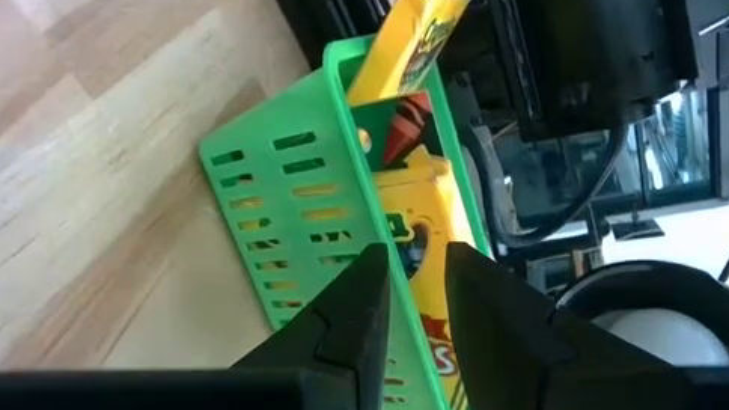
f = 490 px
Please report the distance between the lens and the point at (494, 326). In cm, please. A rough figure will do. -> 8 centimeters
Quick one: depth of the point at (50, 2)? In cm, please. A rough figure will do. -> 11 centimeters
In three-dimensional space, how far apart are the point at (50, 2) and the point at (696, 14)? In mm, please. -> 241 millimeters
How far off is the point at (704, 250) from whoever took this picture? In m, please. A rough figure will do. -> 3.42 meters
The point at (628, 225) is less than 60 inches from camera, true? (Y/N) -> N
